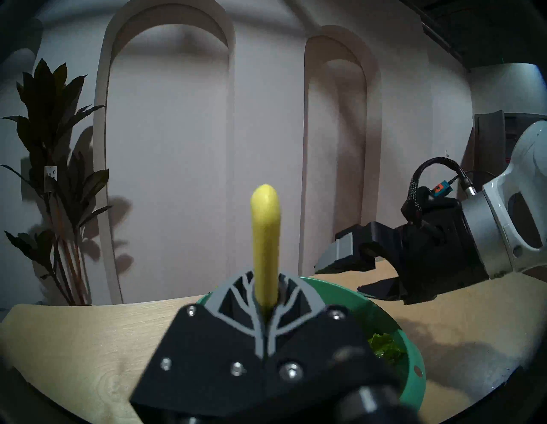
1. How much distance lies between pixel (230, 196) and pixel (396, 243), point to point in cm? Format: JSON
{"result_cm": 131.3}
2. Please determine how far apart pixel (208, 51) and pixel (75, 135) are. Answer in cm. Format: JSON
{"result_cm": 100.3}
3. whats closer to the camera pixel (230, 196) or pixel (463, 253)
Format: JSON
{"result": "pixel (463, 253)"}
4. Pixel (96, 364) from pixel (463, 253), distance in cm? Format: JSON
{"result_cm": 41.5}
5. Depth of pixel (75, 135) from the viewer in cm? Format: JSON
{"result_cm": 93.8}
6. Relative to the camera, is pixel (208, 51) farther off than pixel (396, 243)? Format: JSON
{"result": true}
7. farther from camera: pixel (176, 265) or pixel (96, 364)? Format: JSON
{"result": "pixel (176, 265)"}
